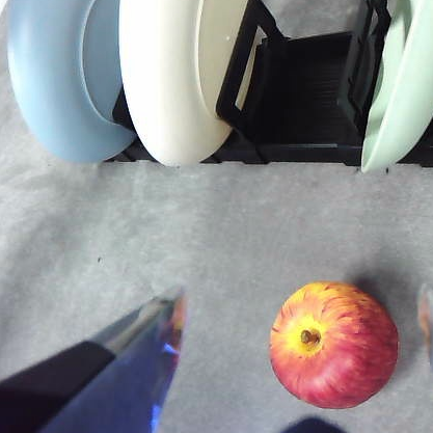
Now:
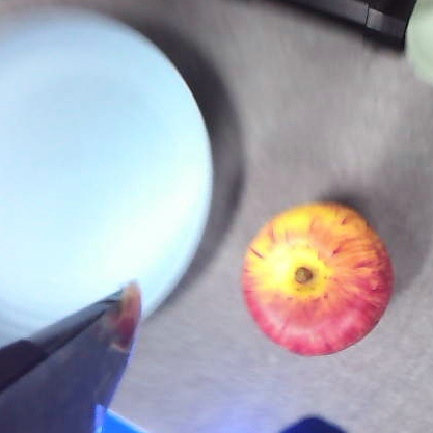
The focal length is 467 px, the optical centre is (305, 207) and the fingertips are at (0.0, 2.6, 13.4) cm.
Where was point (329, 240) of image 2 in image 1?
[317, 303]
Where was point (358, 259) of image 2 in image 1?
[340, 311]
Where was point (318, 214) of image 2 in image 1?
[310, 287]
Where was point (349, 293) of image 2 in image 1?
[337, 339]
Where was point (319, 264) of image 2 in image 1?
[315, 324]
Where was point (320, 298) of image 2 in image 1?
[320, 351]
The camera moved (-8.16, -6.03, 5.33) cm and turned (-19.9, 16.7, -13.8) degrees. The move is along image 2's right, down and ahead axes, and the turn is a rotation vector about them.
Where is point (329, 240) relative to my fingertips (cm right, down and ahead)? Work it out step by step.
Match in image 1: (317, 303)
Lens distortion: small
With the camera's turn undone = (317, 303) rotated by (19.9, -16.7, 13.8) degrees = (174, 123)
Parallax in x = 174 - 329 = -155 px
Pixels from centre = 174 - 305 = -131 px
Depth = (focal length * move right - pixels from centre * move ahead) / parallax = (467 * (-8.16) - (-131) * 5.33) / (-155) = (-3810.72 - (-698.23)) / (-155) = -3112.49 / (-155) = 20.1 cm
Right of the camera = (x - centre x) * depth / focal length = (329 - 305) * 20.1 / 467 = 1.0 cm
Down from the camera = (y - centre y) * depth / focal length = (240 - 207) * 20.1 / 467 = 1.4 cm
Offset = (right, down, depth) - fingertips = (1.0, 1.4, 20.1) - (0.0, 2.6, 13.4) = (1.0, -1.2, 6.7) cm
Between the fingers? no
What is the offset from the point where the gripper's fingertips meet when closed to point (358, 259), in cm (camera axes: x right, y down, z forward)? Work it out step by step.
Match in image 1: (340, 311)
Lens distortion: small
With the camera's turn undone = (340, 311) rotated by (19.9, -16.7, 13.8) degrees = (196, 136)
Parallax in x = 196 - 358 = -162 px
Pixels from centre = 196 - 305 = -109 px
Depth = (focal length * move right - pixels from centre * move ahead) / parallax = (467 * (-8.16) - (-109) * 5.33) / (-162) = (-3810.72 - (-580.97)) / (-162) = -3229.75 / (-162) = 19.9 cm
Right of the camera = (x - centre x) * depth / focal length = (358 - 305) * 19.9 / 467 = 2.3 cm
Down from the camera = (y - centre y) * depth / focal length = (259 - 207) * 19.9 / 467 = 2.2 cm
Offset = (right, down, depth) - fingertips = (2.3, 2.2, 19.9) - (0.0, 2.6, 13.4) = (2.3, -0.4, 6.5) cm
Between the fingers? no
